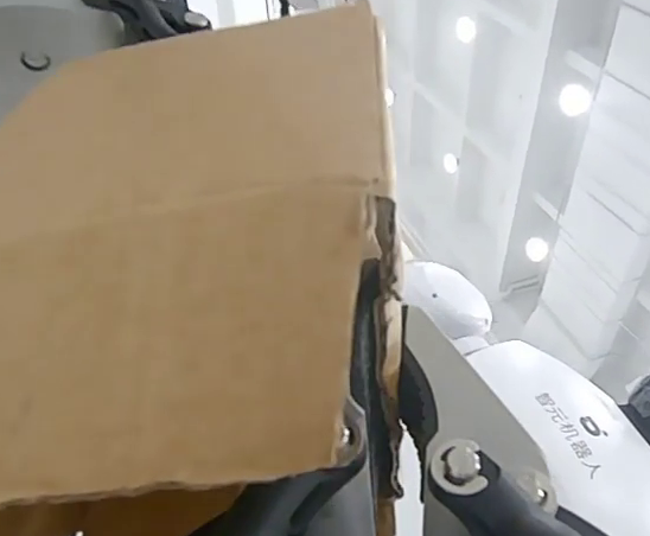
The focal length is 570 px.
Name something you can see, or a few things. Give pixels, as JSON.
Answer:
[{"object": "carton", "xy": [133, 269]}]

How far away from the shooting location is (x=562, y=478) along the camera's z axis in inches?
14.71

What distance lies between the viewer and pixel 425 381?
102 mm

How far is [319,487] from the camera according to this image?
80 millimetres

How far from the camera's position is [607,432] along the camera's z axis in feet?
1.35

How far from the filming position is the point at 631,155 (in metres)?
4.18

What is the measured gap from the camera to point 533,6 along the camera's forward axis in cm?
483.8

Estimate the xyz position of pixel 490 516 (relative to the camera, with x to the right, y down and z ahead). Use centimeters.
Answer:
(2.3, 3.4, 7.4)

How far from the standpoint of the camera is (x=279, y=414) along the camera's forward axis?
61mm

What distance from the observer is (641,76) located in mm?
4161
